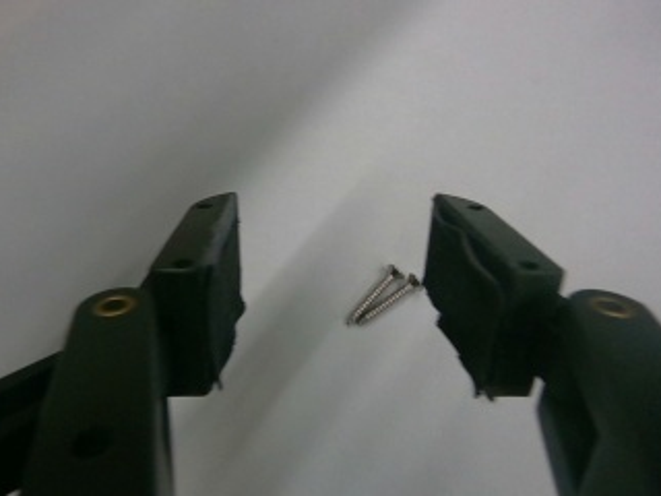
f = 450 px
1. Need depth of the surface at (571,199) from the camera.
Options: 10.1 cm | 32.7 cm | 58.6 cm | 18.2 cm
18.2 cm
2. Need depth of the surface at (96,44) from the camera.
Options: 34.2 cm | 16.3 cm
16.3 cm
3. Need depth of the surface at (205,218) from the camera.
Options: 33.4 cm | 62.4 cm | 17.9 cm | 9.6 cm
9.6 cm
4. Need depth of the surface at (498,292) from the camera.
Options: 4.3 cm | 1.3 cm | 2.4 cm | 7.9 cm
7.9 cm
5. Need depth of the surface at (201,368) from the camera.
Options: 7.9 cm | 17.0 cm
7.9 cm
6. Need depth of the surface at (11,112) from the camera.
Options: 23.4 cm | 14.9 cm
14.9 cm
